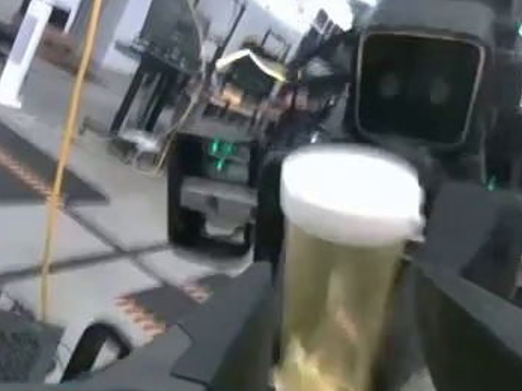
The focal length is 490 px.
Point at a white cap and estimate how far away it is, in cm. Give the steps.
Pixel: (349, 184)
Opposite edges: (282, 195), (421, 195)
Span in the image = 421 − 282 = 139 px
True span ≈ 2.8 cm
Depth = focal length × true span / span in the image = 490 × 2.8 / 139 = 9.9 cm
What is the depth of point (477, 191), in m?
0.15
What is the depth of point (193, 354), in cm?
6.6
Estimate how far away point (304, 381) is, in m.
0.11
